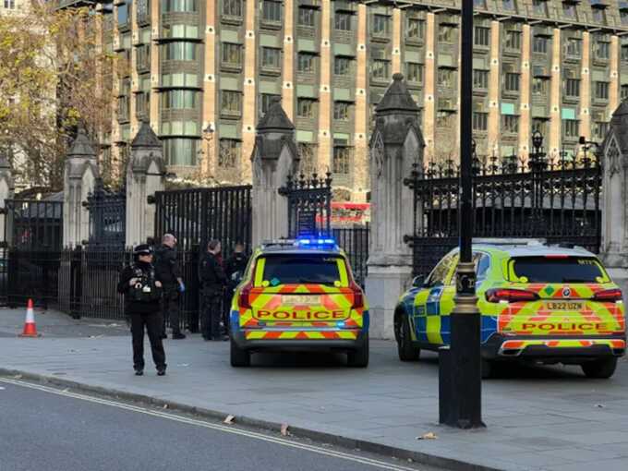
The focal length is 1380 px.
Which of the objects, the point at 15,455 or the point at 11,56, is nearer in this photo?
the point at 15,455

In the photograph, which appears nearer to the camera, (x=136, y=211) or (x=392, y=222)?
(x=392, y=222)

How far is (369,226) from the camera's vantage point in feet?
81.5

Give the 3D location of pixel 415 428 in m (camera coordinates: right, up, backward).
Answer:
(0.90, -1.72, -12.20)

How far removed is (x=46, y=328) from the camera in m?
27.0

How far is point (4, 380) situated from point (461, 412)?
7474 millimetres

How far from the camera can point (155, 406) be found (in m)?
14.5

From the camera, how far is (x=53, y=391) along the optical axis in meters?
16.0

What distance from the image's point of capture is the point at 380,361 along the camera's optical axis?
19.5 m

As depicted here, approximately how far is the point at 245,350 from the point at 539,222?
535 centimetres

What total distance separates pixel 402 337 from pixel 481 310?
320 cm

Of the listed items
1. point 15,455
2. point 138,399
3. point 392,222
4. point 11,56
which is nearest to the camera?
point 15,455

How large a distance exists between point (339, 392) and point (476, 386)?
3.46 m

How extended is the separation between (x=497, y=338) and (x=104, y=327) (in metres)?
13.2

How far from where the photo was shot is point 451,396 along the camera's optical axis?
40.0 feet

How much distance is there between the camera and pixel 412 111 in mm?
23922

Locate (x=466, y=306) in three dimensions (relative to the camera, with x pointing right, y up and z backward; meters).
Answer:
(1.37, -0.63, -12.30)

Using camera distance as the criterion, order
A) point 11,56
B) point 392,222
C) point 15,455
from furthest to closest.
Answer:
1. point 11,56
2. point 392,222
3. point 15,455

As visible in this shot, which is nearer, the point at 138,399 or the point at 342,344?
the point at 138,399

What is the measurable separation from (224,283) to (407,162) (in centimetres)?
379

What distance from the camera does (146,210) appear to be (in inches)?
1163

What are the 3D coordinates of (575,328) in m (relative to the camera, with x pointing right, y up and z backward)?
(3.09, -1.10, -16.23)

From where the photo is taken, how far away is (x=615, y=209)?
64.0 feet
